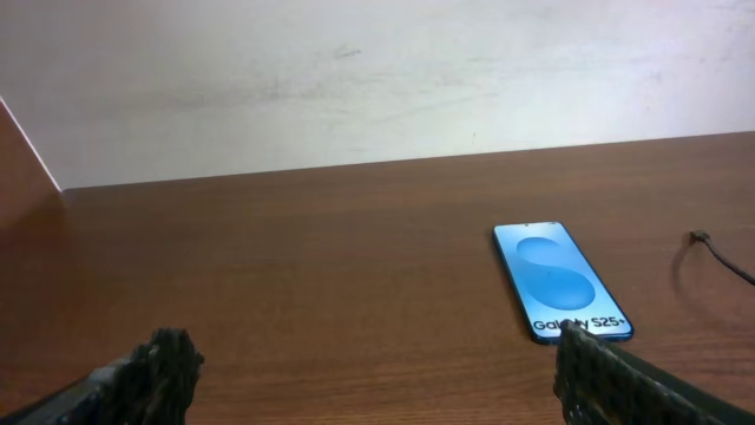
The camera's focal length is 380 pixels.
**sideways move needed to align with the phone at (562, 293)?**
Right by 6.2 inches

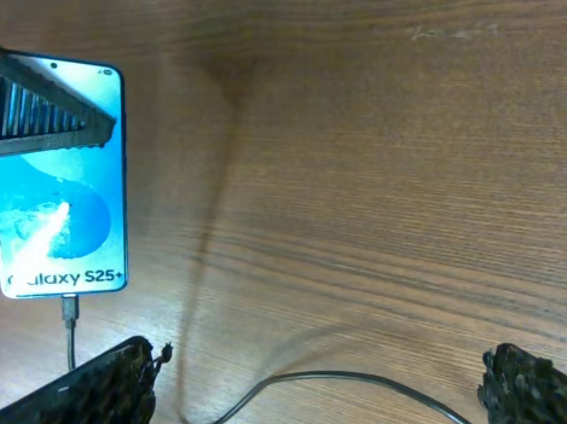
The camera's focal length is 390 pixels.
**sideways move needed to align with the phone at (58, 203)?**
Left by 7.0 inches

